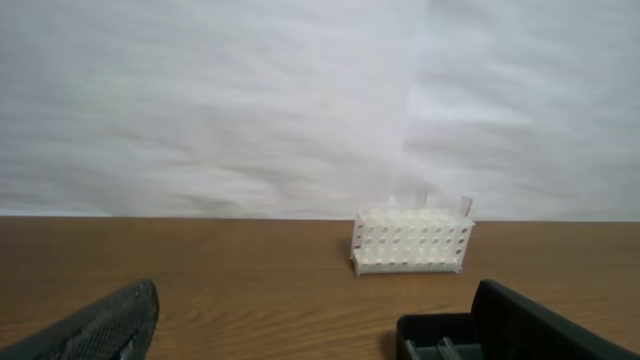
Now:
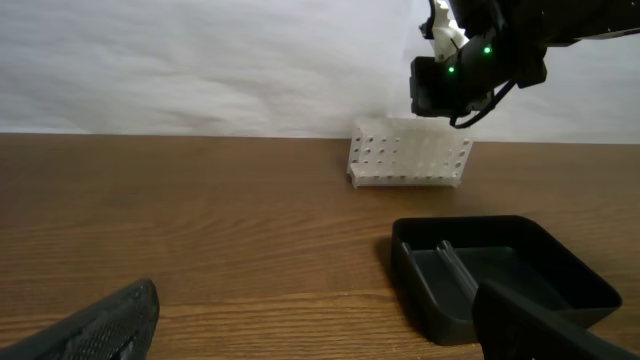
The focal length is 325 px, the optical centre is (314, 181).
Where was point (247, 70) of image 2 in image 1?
[258, 159]
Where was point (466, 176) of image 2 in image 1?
[467, 261]
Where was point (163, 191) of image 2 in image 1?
[175, 279]
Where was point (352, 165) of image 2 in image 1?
[355, 251]
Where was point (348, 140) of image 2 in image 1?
[351, 224]
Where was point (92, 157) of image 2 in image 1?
[110, 242]
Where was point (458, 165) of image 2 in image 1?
[458, 251]
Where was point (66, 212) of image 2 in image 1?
[82, 303]
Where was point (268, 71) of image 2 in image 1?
[278, 160]
